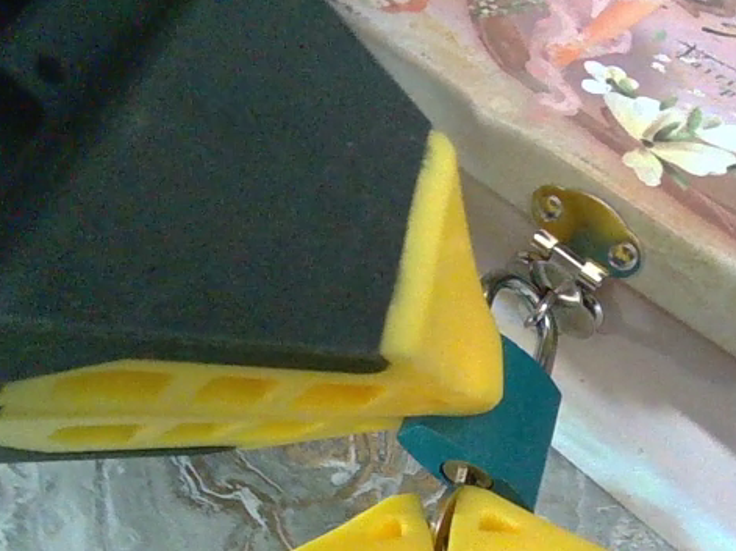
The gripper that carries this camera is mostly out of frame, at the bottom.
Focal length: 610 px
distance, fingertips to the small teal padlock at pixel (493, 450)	0.015 m
